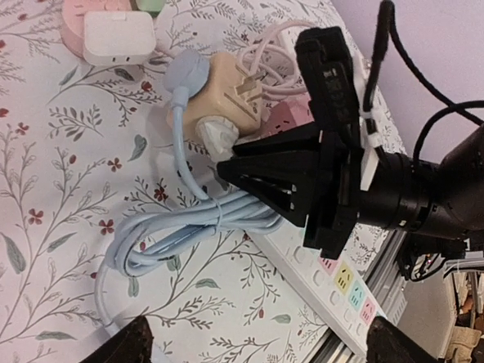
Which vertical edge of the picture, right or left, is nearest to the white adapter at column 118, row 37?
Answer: left
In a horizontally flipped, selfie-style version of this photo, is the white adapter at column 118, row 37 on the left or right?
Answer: right
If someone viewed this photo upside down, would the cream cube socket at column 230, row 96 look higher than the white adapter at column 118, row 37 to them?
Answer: yes
